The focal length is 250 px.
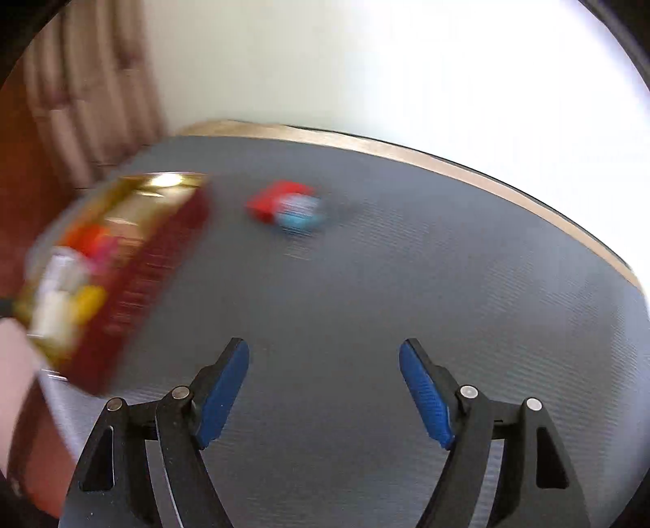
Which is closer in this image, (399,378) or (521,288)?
(399,378)

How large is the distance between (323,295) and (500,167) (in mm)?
388

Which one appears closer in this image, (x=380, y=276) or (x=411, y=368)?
(x=411, y=368)

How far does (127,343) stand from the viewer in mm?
155

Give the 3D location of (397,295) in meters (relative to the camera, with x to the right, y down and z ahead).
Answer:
(0.056, 0.013, 0.178)

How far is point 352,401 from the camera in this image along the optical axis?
13.3cm

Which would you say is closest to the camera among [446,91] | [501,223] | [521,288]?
[521,288]

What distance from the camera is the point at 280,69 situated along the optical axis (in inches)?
14.73

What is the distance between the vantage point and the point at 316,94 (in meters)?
0.391

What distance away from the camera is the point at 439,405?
0.214 feet

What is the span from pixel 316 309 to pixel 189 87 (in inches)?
29.24

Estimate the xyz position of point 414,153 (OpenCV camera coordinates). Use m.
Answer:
(0.144, -0.191, 0.336)

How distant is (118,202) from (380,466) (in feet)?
1.324

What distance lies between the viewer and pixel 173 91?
0.514 m

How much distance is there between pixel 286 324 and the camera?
16.8cm

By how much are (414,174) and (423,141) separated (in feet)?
0.450

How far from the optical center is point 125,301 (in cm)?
15.1

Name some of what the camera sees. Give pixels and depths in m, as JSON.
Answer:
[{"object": "red box", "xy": [265, 202], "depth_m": 0.235}]
